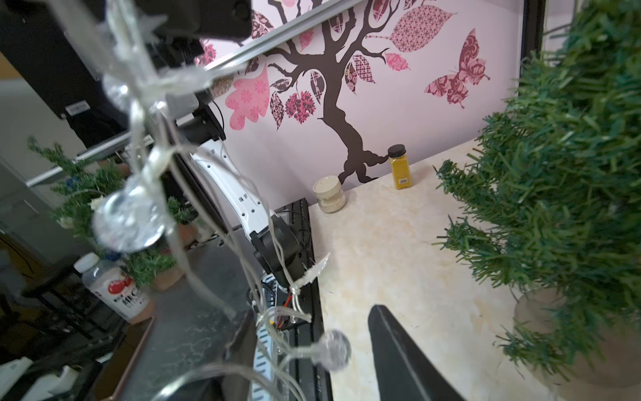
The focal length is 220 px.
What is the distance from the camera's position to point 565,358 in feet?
0.51

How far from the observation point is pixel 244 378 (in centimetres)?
8.2

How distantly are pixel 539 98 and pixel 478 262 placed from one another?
121mm

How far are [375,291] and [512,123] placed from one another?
0.33 m

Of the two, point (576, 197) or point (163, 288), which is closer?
point (576, 197)

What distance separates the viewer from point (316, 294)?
1.492 feet

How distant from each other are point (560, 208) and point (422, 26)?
63.2cm

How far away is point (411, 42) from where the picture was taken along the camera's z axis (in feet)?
1.97

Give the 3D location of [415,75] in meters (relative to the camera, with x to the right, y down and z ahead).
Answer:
(0.294, -0.313, 0.639)

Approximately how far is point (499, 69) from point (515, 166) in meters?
0.71

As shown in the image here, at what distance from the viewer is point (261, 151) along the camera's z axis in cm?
69.7

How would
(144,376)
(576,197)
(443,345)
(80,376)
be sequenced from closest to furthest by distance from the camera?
(576,197), (443,345), (144,376), (80,376)

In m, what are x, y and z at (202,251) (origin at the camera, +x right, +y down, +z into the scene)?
(-0.363, 0.180, 0.741)

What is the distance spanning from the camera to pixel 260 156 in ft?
2.31

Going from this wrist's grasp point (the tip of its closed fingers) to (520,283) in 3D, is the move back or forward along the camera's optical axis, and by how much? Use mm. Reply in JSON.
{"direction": "forward", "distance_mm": 60}

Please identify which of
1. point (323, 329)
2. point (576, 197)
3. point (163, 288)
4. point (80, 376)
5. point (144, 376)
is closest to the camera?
point (576, 197)

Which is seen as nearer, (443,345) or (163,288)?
(443,345)

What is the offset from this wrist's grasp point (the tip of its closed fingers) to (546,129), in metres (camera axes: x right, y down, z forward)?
(0.141, -0.086, 0.040)

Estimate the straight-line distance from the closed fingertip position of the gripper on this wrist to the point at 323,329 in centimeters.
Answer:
34.7

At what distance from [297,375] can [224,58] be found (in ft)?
2.14

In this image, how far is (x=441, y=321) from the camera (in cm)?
33.6

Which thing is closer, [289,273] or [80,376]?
[289,273]

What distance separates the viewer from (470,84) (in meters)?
0.66

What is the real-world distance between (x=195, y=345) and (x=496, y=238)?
52.9cm

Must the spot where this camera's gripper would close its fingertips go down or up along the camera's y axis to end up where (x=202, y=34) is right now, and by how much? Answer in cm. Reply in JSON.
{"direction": "up", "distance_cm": 12.0}

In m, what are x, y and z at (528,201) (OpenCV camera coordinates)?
(0.155, 0.006, 0.160)

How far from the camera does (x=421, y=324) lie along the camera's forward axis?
343 millimetres
